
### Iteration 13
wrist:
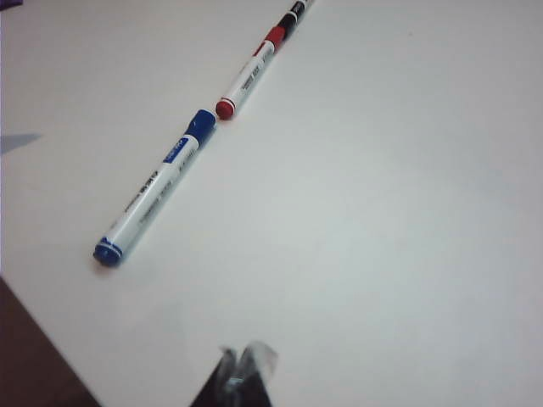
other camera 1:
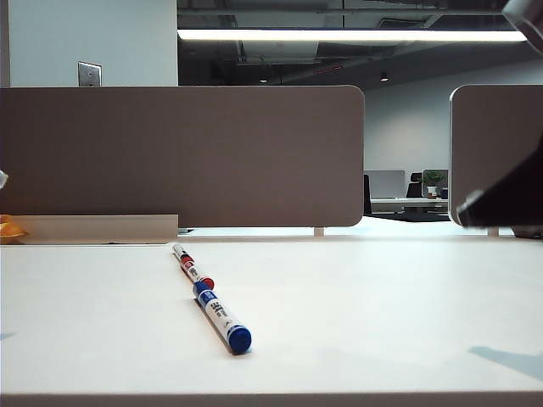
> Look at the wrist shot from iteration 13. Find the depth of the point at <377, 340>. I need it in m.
0.185 m

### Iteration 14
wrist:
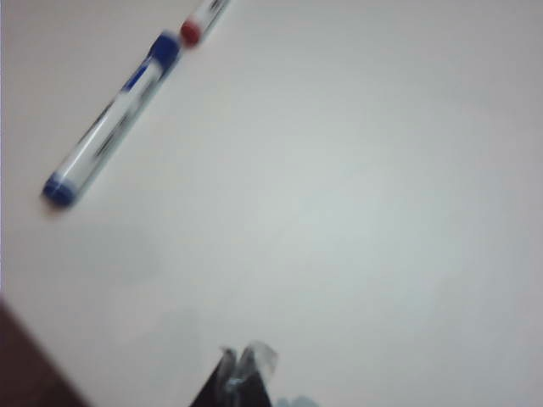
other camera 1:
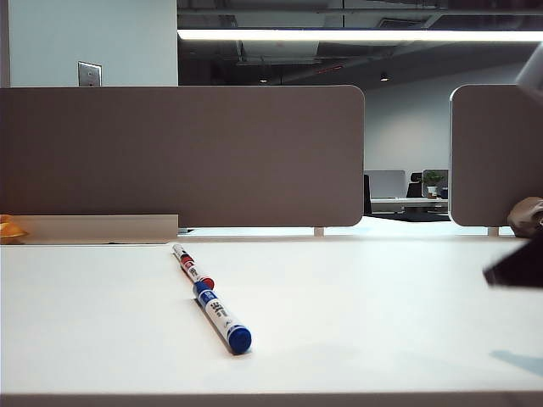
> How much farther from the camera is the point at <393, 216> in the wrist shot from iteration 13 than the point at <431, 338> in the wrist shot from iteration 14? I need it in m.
0.086 m
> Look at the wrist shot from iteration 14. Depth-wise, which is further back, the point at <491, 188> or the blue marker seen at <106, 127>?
The blue marker seen at <106, 127>
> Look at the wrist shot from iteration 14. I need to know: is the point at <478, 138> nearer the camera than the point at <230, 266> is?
Nope
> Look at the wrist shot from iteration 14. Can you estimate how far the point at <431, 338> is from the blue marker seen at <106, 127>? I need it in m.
0.206 m
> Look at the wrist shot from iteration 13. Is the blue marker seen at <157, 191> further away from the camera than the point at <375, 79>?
Nope
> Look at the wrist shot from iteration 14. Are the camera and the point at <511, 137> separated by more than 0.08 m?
Yep
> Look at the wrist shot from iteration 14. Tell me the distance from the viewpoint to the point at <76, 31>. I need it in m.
0.328 m
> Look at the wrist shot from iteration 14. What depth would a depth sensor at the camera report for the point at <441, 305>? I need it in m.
0.156 m
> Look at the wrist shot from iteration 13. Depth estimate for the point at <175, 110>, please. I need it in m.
0.341 m
